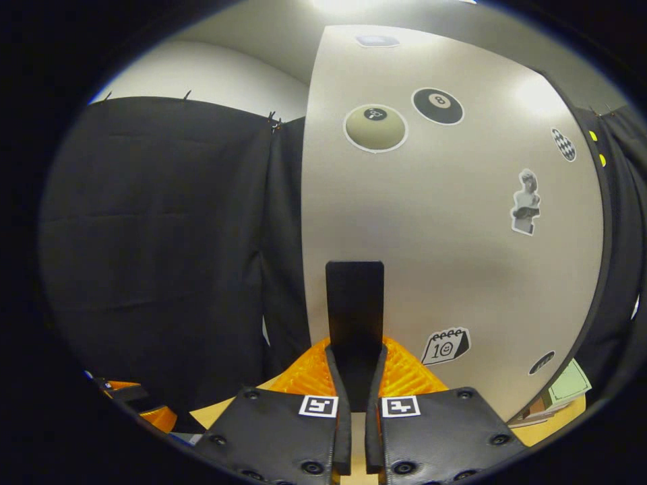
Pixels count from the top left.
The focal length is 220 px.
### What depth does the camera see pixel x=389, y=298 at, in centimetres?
I'd estimate 12.4 cm.

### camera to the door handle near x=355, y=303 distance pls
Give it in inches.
That's 4.3 in.

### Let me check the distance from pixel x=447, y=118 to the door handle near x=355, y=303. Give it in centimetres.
~15.8 cm

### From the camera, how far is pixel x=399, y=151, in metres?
Its depth is about 0.119 m.

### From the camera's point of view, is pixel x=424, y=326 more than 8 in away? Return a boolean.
False

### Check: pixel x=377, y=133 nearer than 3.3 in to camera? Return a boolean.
False

